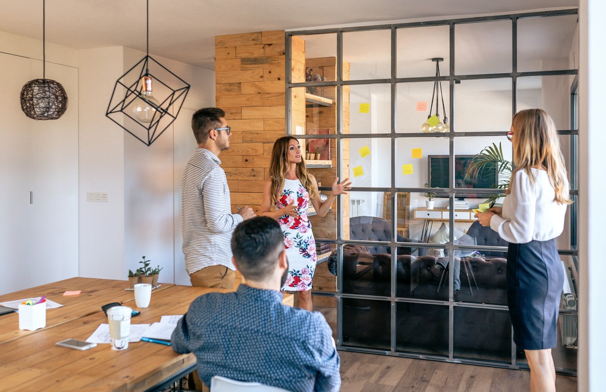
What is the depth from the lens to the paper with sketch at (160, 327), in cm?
194.1
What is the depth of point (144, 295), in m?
2.225
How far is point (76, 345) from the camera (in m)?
1.770
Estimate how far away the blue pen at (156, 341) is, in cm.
181.6
